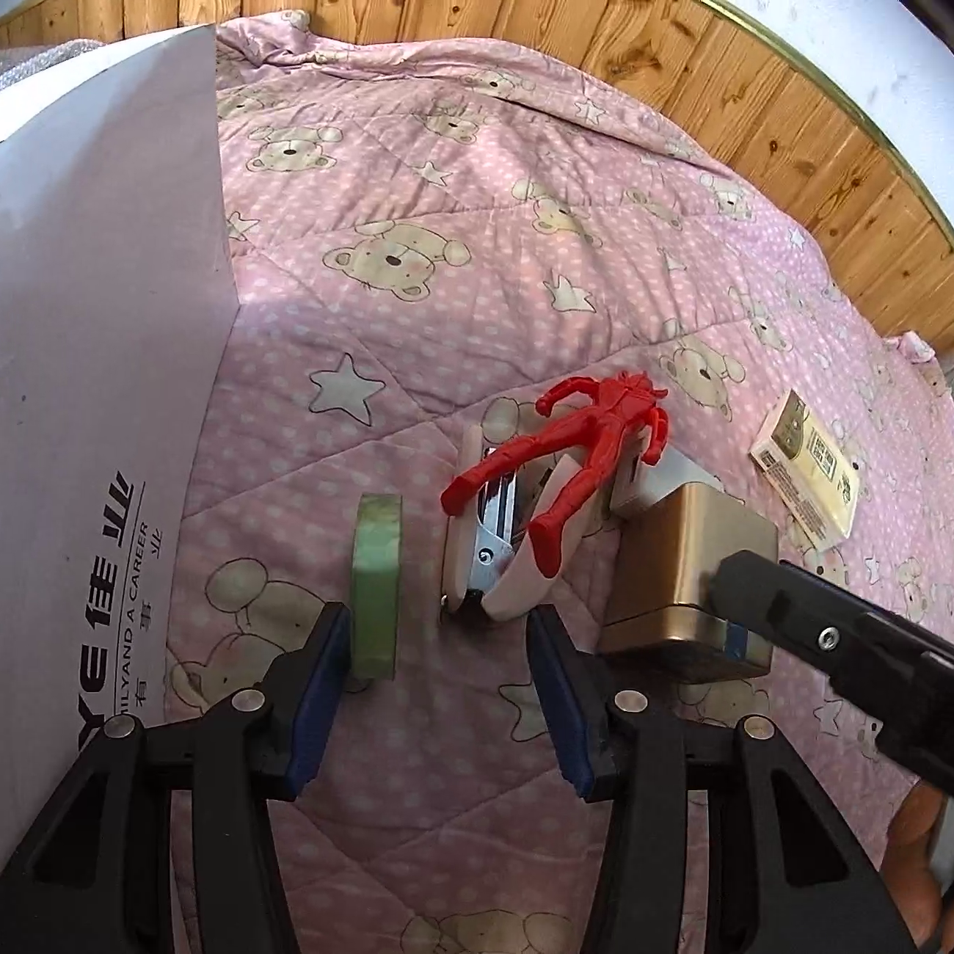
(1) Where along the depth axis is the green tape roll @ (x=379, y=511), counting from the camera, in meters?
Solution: 0.125
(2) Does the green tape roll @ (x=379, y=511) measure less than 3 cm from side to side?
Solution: yes
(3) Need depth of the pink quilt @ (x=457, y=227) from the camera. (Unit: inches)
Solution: 8.3
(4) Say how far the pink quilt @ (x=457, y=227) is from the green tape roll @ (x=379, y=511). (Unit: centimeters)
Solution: 17.3
